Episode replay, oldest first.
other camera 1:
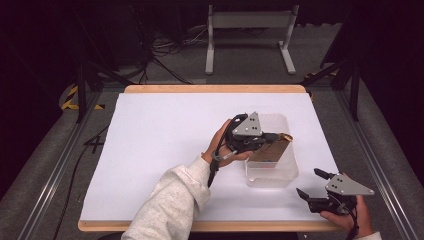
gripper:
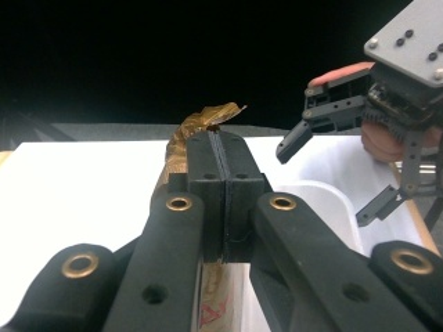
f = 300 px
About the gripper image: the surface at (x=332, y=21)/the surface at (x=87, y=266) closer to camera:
the surface at (x=87, y=266)
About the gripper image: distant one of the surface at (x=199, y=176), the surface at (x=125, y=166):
the surface at (x=125, y=166)
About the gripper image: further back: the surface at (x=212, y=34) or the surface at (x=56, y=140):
the surface at (x=56, y=140)
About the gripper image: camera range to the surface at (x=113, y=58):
1.077 m
